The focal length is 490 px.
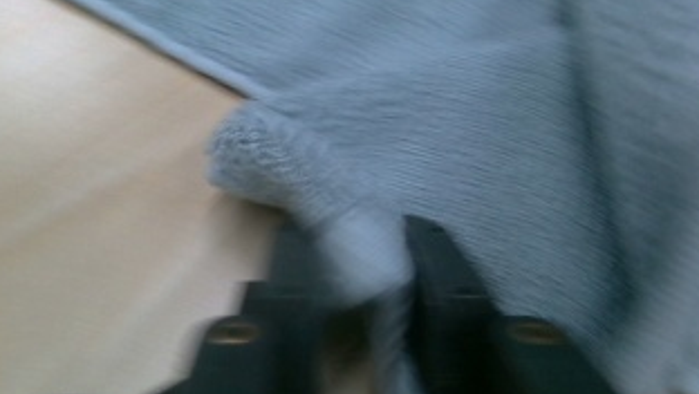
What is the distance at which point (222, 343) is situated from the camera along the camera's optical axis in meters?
0.065

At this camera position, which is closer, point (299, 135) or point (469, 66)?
point (299, 135)

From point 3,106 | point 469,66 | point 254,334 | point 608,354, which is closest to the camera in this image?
point 254,334

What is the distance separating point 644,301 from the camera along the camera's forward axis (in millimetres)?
109

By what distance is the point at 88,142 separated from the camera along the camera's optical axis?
12.6cm

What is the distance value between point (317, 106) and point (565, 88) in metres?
0.084

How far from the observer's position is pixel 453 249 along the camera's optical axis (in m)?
0.091

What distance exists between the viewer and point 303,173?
0.100 m

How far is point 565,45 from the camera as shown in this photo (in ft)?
0.568

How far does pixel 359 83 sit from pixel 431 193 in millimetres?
39

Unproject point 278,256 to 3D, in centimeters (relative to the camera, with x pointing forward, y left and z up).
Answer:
(8.7, 1.3, -1.1)

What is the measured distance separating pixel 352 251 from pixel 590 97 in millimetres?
108

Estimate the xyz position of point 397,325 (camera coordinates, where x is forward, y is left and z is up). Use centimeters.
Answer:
(8.6, -0.8, -2.3)

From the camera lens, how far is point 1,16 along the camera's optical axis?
0.145m

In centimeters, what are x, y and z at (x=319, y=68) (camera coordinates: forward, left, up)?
(14.8, 0.9, 3.8)

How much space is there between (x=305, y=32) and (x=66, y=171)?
3.36 inches

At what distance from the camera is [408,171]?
0.122m

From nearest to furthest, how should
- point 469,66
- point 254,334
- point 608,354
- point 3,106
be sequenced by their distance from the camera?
point 254,334
point 608,354
point 3,106
point 469,66

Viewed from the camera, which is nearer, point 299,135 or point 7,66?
point 299,135

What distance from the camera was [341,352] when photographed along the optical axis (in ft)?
0.295

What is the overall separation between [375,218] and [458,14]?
10.6cm

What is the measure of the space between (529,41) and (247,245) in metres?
0.126

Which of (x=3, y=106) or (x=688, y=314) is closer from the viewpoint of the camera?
(x=688, y=314)
